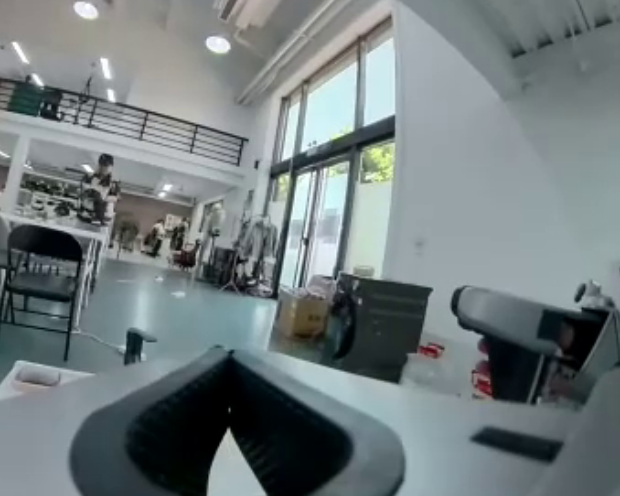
Please identify which of the spot at pixel (253,26) and the spot at pixel (181,48) is nearest the camera. Answer in a sentence.
In the depth comparison of the spot at pixel (253,26) and the spot at pixel (181,48), the closer one is the spot at pixel (253,26).
How distant is the spot at pixel (181,48) from the spot at pixel (381,50)? Answer in a sentence.
Taking depth into account, the spot at pixel (381,50) and the spot at pixel (181,48) are 4.71 meters apart.
Along the optical axis, what's the offset from the spot at pixel (410,114) to the spot at pixel (381,50)? Answer in a sentence.
With the spot at pixel (410,114) set to zero depth, the spot at pixel (381,50) sits at 0.85 meters.
quick q: the spot at pixel (317,209) under 8 meters from the cam?
yes
Which is nearest the camera out of the spot at pixel (412,187) and the spot at pixel (375,8)? Answer in a sentence.
Comparing the spot at pixel (412,187) and the spot at pixel (375,8), the smaller distance from the camera belongs to the spot at pixel (412,187).
How far is the spot at pixel (317,209) to the spot at pixel (412,187)? Answer in a sentence.
Between the spot at pixel (317,209) and the spot at pixel (412,187), the distance is 1.91 meters.
